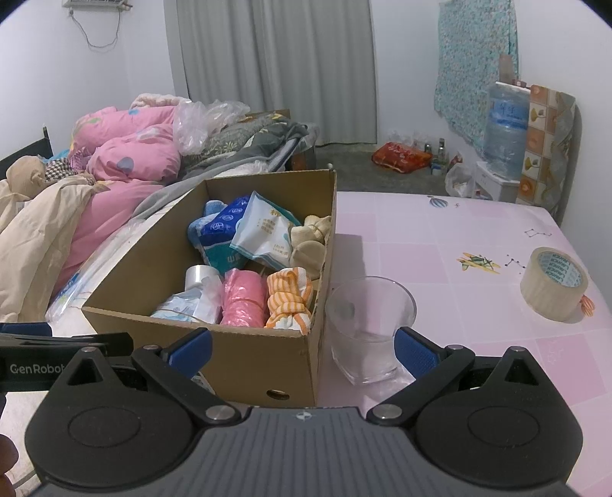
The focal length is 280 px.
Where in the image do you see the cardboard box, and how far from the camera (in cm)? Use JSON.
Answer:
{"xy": [245, 356], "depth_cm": 18.2}

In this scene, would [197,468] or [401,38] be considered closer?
[197,468]

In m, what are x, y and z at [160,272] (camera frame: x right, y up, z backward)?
(-0.178, -0.012, -0.321)

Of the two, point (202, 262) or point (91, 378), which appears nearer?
point (91, 378)

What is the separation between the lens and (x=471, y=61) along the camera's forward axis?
1274 mm

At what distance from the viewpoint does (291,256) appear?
0.36 meters

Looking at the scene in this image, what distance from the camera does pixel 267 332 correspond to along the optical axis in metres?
0.17

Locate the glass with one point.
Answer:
(367,329)

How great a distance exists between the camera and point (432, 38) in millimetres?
1722

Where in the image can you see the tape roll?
[553, 289]

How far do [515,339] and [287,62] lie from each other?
2948 mm

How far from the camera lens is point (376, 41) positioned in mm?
1929

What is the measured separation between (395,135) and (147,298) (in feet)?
8.48

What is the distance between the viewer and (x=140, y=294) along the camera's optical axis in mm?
284

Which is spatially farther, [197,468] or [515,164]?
[515,164]

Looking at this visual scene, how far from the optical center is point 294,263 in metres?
0.36

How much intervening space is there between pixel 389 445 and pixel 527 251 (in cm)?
48.8

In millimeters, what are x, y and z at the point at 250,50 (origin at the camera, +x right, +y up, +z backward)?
(-548, 2147, -2284)

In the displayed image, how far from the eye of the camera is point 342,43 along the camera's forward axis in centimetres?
211.4

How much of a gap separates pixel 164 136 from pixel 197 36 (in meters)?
2.66
